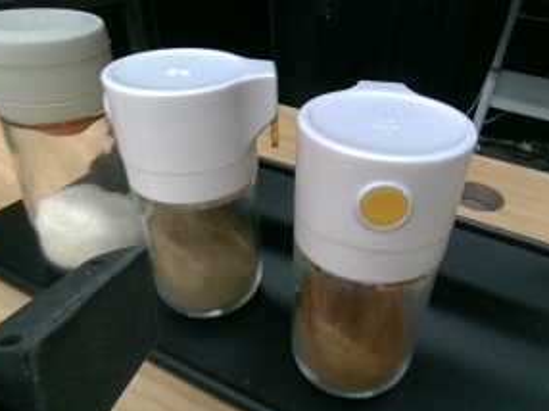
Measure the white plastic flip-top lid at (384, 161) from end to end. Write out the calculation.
Real size ~ 7.7 cm
Opposite edges: (380, 283), (388, 83)
Apparent size = sqrt((388 - 380)**2 + (283 - 83)**2) = 200 px
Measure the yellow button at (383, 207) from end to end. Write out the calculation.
Real size ~ 1.4 cm
Opposite edges: (359, 207), (407, 207)
Apparent size = 407 - 359 = 48 px
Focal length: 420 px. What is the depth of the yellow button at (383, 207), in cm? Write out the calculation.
Distance = focal length * real size / apparent size = 420 * 1.4 / 48 = 12.2 cm
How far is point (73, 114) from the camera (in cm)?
18.9
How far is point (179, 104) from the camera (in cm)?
15.2
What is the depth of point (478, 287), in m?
0.262
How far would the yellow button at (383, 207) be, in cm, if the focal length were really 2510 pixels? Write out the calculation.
Distance = focal length * real size / apparent size = 2510 * 1.4 / 48 = 73.2 cm
